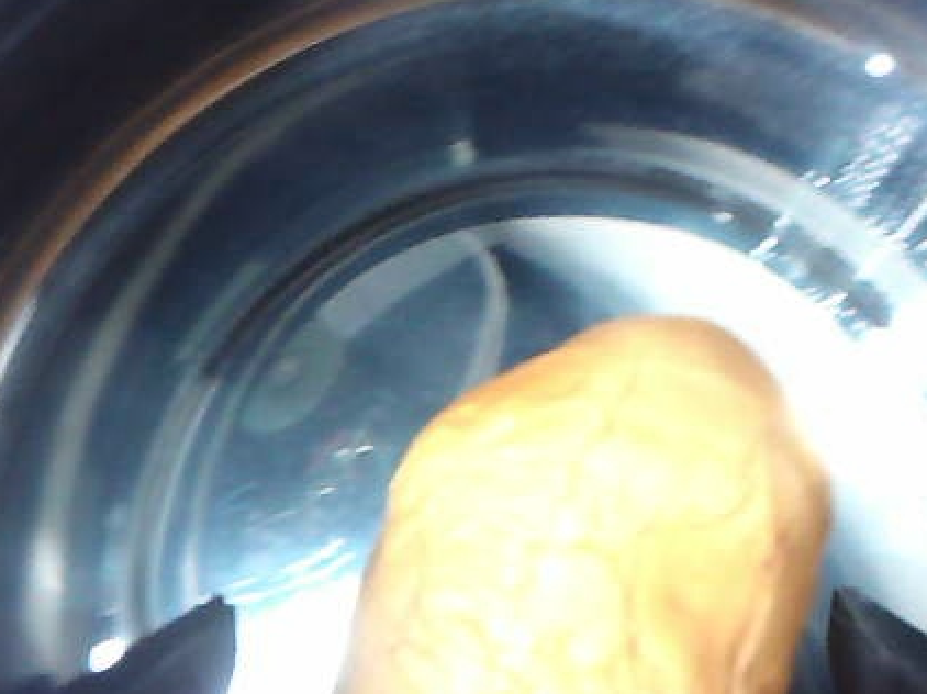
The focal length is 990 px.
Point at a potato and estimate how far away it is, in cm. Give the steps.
Position in the image: (570, 633)
Edge pixels: (362, 591), (787, 683)
Span in pixels = √((787 - 362)² + (683 - 591)²) = 435 px
Actual span ≈ 4.2 cm
Depth = focal length × actual span / span in pixels = 990 × 4.2 / 435 = 9.6 cm
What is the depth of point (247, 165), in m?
0.158
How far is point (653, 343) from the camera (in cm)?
10.2
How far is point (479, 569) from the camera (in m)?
0.091
